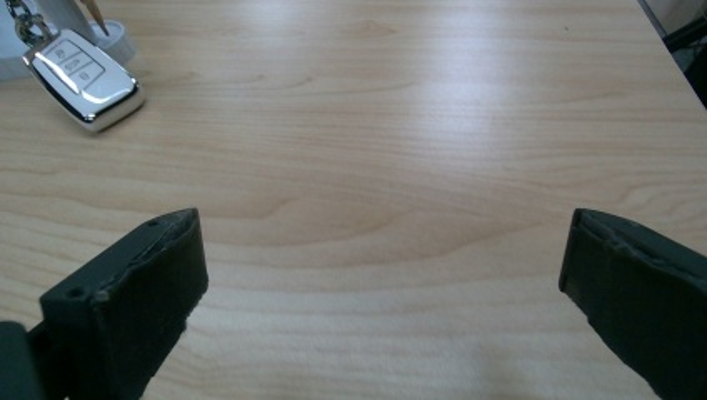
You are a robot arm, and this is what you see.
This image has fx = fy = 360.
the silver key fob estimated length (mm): 63
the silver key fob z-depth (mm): 208
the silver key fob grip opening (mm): 38
